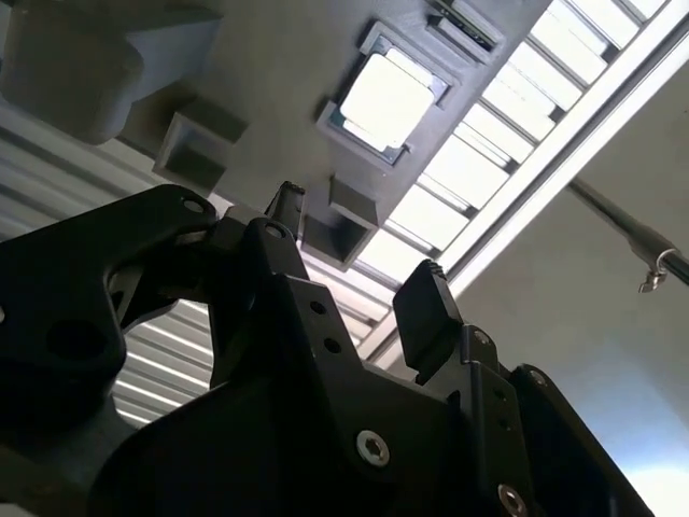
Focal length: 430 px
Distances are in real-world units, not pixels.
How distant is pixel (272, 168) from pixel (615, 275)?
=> 1.419 m
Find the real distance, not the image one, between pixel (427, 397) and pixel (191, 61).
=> 0.198 m
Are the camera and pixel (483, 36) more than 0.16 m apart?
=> Yes
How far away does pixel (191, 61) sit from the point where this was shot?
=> 0.208 m
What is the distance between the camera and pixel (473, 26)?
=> 0.207 m
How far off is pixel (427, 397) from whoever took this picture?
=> 0.085 m
